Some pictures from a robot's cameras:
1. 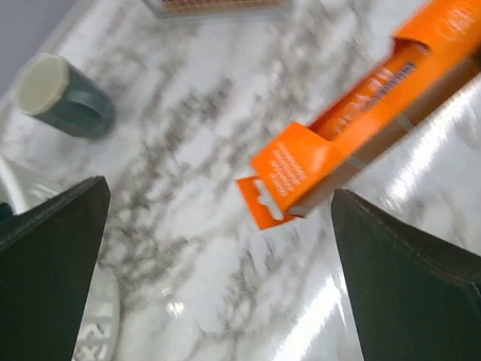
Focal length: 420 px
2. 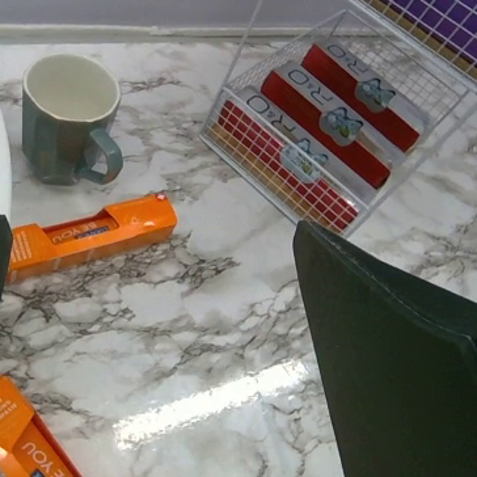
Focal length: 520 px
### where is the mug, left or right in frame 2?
Left

